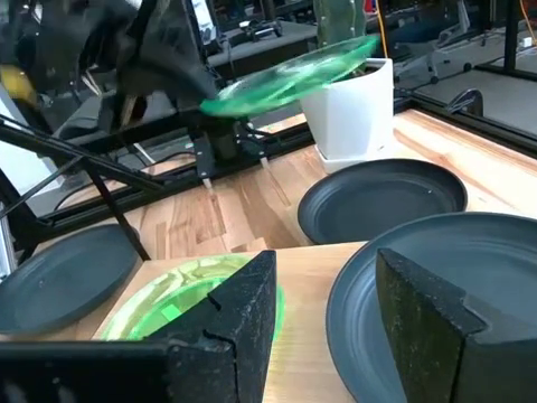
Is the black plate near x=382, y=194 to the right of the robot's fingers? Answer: Yes
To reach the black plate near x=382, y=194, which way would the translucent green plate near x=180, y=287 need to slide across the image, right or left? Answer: right
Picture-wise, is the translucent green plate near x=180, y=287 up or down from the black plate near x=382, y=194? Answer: down
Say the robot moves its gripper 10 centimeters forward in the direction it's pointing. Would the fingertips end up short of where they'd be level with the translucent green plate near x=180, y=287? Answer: Yes
